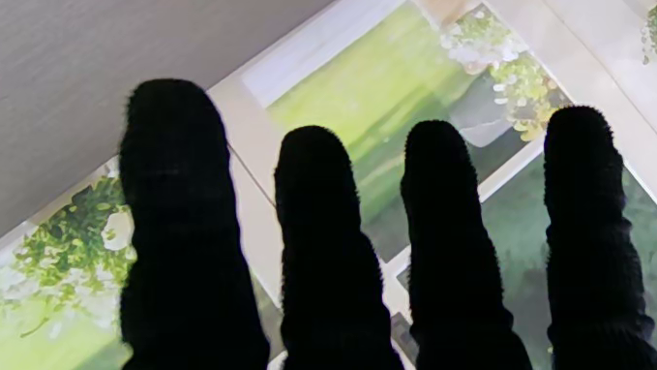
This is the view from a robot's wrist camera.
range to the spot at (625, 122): 0.429 m.
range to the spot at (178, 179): 0.103 m.
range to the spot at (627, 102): 0.431 m.
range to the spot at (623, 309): 0.113 m.
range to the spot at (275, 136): 0.465 m.
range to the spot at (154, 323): 0.101 m.
